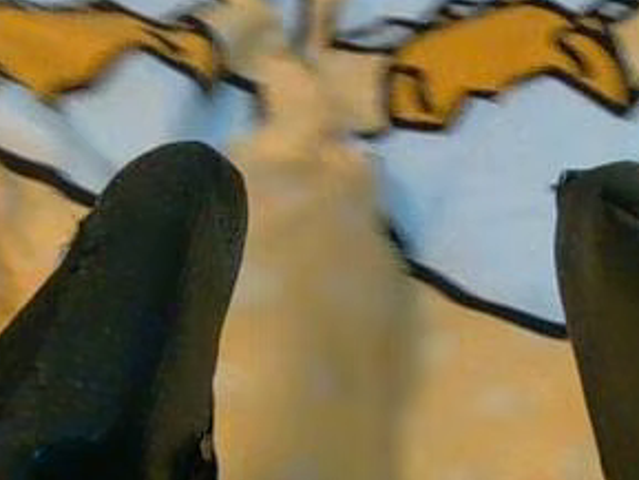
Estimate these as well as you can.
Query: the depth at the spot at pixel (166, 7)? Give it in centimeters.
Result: 37.2
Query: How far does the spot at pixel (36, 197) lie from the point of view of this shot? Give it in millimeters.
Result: 267
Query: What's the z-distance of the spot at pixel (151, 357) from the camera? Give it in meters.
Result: 0.068
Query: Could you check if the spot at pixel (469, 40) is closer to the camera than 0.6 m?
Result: Yep
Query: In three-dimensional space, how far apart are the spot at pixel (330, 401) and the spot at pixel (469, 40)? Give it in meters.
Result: 0.190
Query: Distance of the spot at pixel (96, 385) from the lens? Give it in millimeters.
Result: 65
